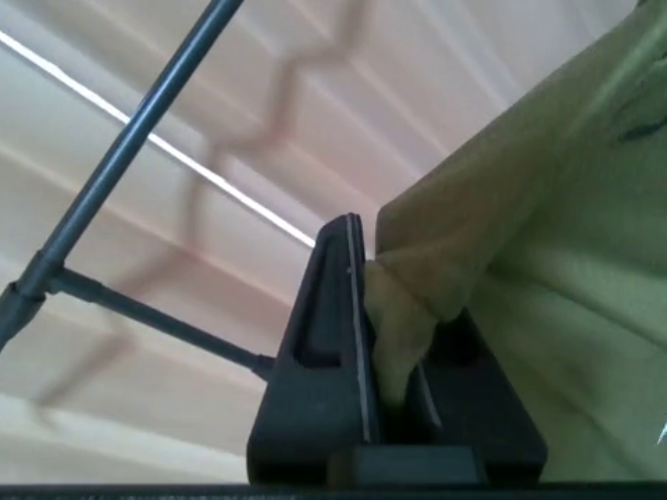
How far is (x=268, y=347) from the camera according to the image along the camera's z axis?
2.820 feet

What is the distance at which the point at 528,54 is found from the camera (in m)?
0.87

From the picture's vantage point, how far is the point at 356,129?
0.75m

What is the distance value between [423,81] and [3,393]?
2.675ft

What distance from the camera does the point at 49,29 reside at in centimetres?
51.1

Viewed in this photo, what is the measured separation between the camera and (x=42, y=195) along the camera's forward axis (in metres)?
0.59

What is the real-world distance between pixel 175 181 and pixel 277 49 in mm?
235

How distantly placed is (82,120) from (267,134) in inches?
9.77

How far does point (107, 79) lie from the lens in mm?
555

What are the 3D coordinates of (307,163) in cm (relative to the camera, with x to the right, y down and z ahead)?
(-4.2, -14.1, 74.8)

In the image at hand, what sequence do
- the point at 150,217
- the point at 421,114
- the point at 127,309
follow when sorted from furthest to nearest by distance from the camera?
the point at 421,114, the point at 150,217, the point at 127,309

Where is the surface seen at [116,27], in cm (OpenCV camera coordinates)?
(-26.1, -26.8, 54.7)

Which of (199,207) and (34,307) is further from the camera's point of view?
(199,207)

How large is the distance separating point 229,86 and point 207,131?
0.07 m

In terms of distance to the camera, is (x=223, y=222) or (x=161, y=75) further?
(x=223, y=222)

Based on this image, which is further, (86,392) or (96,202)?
(86,392)

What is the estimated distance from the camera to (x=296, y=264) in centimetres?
81.8

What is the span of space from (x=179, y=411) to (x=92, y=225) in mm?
370

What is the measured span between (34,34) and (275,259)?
1.480ft

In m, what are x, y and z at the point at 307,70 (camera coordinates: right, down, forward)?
(-0.038, -0.265, 0.674)

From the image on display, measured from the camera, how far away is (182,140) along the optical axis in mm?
628

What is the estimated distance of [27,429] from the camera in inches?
28.10

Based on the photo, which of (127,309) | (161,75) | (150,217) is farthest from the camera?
(150,217)
